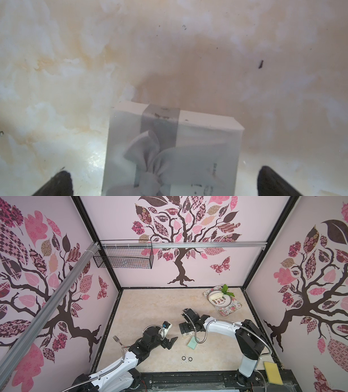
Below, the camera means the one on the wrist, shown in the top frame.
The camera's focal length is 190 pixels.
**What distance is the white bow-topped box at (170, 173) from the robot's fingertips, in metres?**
Looks like 0.004 metres.

